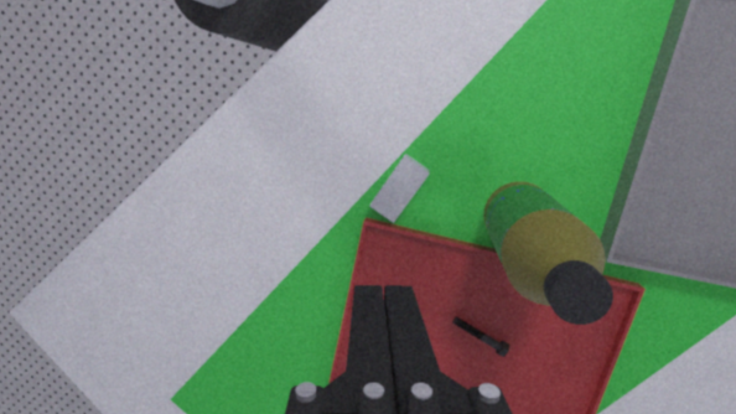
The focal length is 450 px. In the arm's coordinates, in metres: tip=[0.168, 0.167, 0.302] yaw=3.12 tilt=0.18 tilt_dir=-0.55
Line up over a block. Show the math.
Block: pixel (399, 187)
Going straight down, the gripper lands at: (410, 185)
Offset right in the picture ≈ -0.009 m
Offset up in the picture ≈ -0.002 m
Picture right, in the arm's axes = (cos(yaw), sin(yaw)) = (cos(3.12), sin(3.12)) = (-1.000, 0.022)
Picture up, in the arm's axes = (-sin(yaw), cos(yaw)) = (-0.022, -1.000)
Move = offset right · picture right + offset up · picture up = -0.009 · (-1.000, 0.022) + (-0.002) · (-0.022, -1.000) = (0.009, 0.002) m
New position = tip + move = (0.168, 0.167) + (0.009, 0.002) = (0.177, 0.169) m
Length of the move = √(0.009² + 0.002²) = 0.009 m
Lined up before moving (within 0.02 m)? 0.009 < 0.02, so yes
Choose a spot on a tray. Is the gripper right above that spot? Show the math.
Tray: pixel (483, 298)
Going straight down, the gripper lands at: (410, 185)
Offset right in the picture ≈ 0.069 m
Offset up in the picture ≈ -0.104 m
Picture right, in the arm's axes = (cos(yaw), sin(yaw)) = (cos(3.12), sin(3.12)) = (-1.000, 0.022)
Picture up, in the arm's axes = (-sin(yaw), cos(yaw)) = (-0.022, -1.000)
Move = offset right · picture right + offset up · picture up = 0.069 · (-1.000, 0.022) + (-0.104) · (-0.022, -1.000) = (-0.067, 0.106) m
New position = tip + move = (0.168, 0.167) + (-0.067, 0.106) = (0.101, 0.273) m
Length of the move = √((-0.067)² + 0.106²) = 0.125 m
Lined up (within 0.02 m)? 0.125 ≥ 0.02, so no
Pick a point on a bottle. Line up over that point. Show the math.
Bottle: pixel (548, 253)
Going straight down, the gripper lands at: (410, 185)
Offset right in the picture ≈ 0.082 m
Offset up in the picture ≈ -0.011 m
Picture right, in the arm's axes = (cos(yaw), sin(yaw)) = (cos(3.12), sin(3.12)) = (-1.000, 0.022)
Picture up, in the arm's axes = (-sin(yaw), cos(yaw)) = (-0.022, -1.000)
Move = offset right · picture right + offset up · picture up = 0.082 · (-1.000, 0.022) + (-0.011) · (-0.022, -1.000) = (-0.082, 0.013) m
New position = tip + move = (0.168, 0.167) + (-0.082, 0.013) = (0.086, 0.180) m
Length of the move = √((-0.082)² + 0.013²) = 0.083 m
Lined up before moving (within 0.02 m)? 0.083 ≥ 0.02, so no
